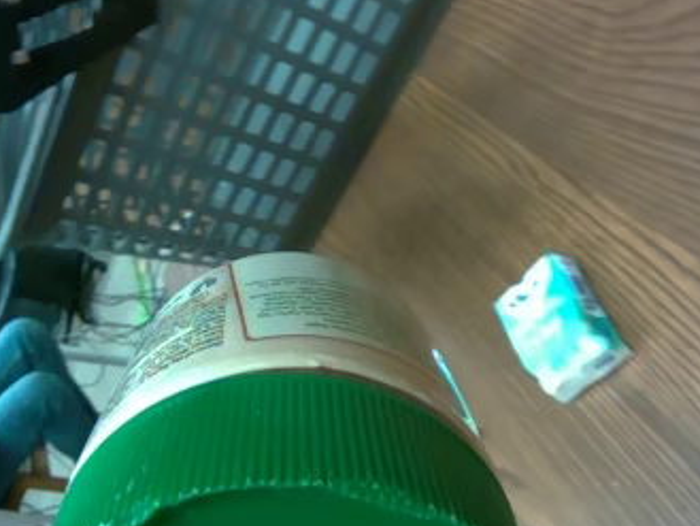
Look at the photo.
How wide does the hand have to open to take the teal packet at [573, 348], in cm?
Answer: 5.3 cm
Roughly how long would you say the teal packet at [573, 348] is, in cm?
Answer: 7.5 cm
